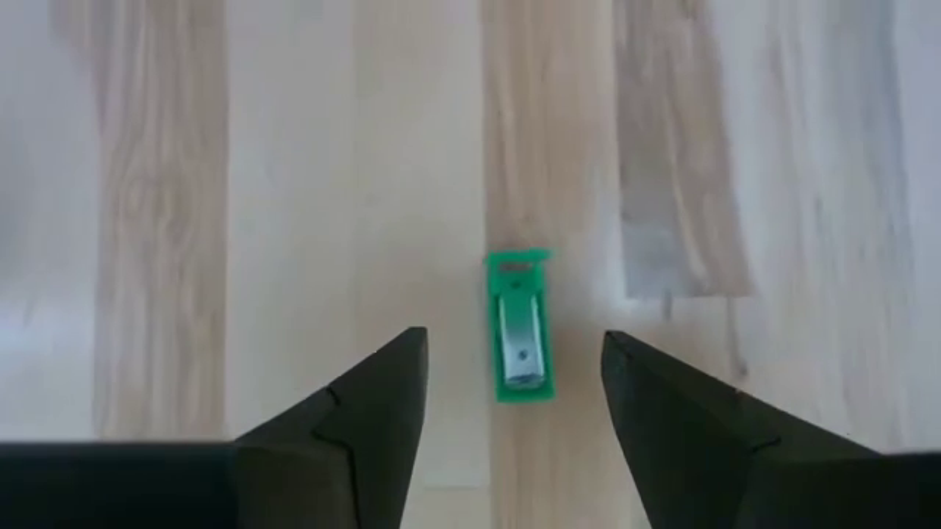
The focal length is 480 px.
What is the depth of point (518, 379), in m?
0.135
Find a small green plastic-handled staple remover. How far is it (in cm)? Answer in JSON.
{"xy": [524, 375], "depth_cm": 13.3}
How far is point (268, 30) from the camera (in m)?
0.165
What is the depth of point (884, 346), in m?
0.144
